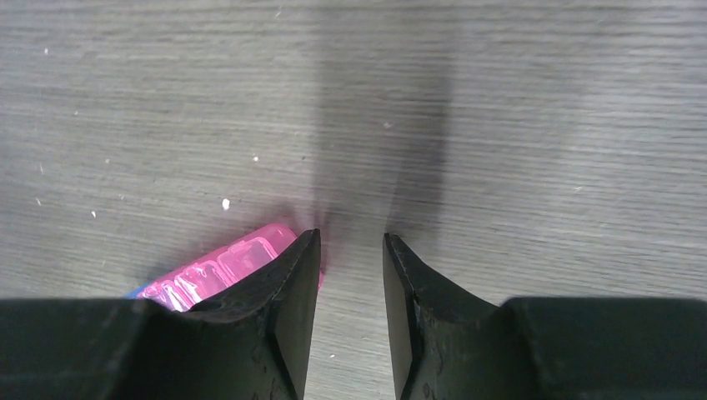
[request] Report the depth value at the surface at x=504, y=297. In cm, please. Digits only.
[reply] 15.0
[request] Report the depth value at the surface at x=634, y=75. In cm, please. Digits only.
[reply] 10.7
[request] Report the depth value at the surface at x=429, y=42. In cm, please. Digits only.
[reply] 11.6
[request] Report the depth value at the surface at x=517, y=35. In cm, please. Digits only.
[reply] 10.9
